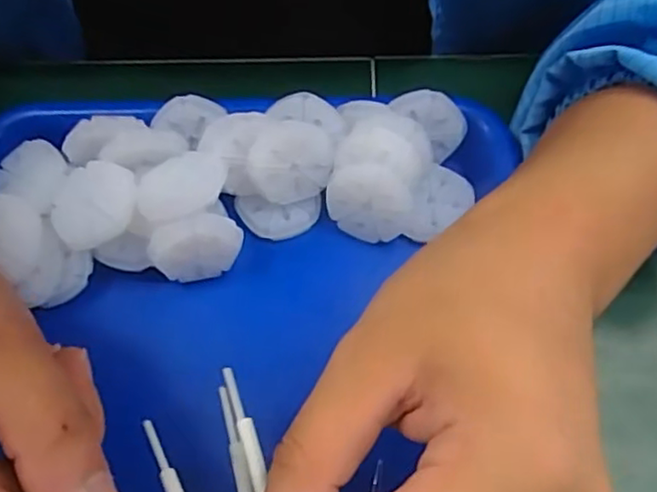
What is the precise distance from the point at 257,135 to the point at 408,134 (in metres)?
0.064

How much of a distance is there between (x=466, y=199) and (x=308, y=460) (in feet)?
0.534

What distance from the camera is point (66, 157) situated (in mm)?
288

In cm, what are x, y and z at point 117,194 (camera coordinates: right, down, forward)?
(-8.7, -2.1, 26.9)

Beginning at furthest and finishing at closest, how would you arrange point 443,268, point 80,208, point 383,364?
point 80,208 > point 443,268 > point 383,364

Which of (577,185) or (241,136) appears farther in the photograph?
(241,136)

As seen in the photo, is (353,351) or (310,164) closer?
(353,351)

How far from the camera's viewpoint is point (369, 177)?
0.914 feet

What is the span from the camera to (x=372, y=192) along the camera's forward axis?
0.914 feet

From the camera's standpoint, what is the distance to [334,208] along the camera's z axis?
0.950ft

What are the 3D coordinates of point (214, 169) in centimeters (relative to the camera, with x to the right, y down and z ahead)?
(-4.7, -3.1, 26.9)

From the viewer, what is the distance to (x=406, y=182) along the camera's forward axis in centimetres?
27.6

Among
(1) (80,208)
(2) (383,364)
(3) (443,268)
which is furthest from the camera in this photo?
(1) (80,208)

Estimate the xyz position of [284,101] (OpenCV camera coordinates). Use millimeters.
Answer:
(-19, -63, 286)

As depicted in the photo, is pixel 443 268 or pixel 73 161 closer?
pixel 443 268

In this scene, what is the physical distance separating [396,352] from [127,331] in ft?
0.504

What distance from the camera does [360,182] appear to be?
279 millimetres

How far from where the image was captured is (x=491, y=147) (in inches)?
11.69

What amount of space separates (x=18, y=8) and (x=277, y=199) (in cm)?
16.8

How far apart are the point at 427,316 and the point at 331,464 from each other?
0.157ft

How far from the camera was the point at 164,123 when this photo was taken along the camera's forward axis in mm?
295

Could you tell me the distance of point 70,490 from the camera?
16.9 cm

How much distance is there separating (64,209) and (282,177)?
3.64 inches
